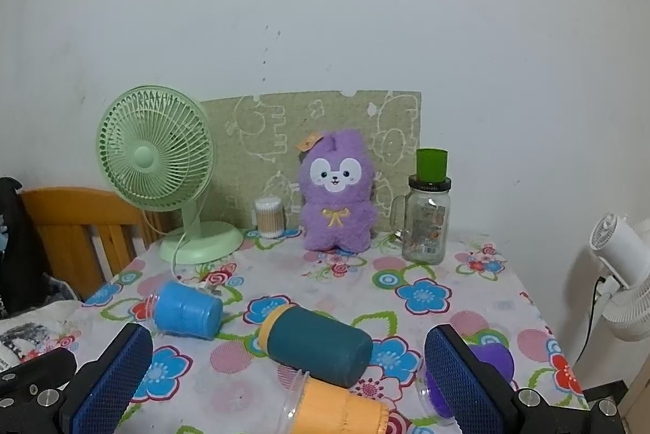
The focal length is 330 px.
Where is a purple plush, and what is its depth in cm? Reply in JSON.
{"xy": [336, 172], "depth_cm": 56.5}
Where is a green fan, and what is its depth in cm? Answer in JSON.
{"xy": [153, 141], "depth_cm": 46.3}
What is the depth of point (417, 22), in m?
0.489
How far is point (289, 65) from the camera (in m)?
0.576
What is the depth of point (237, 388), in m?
0.315
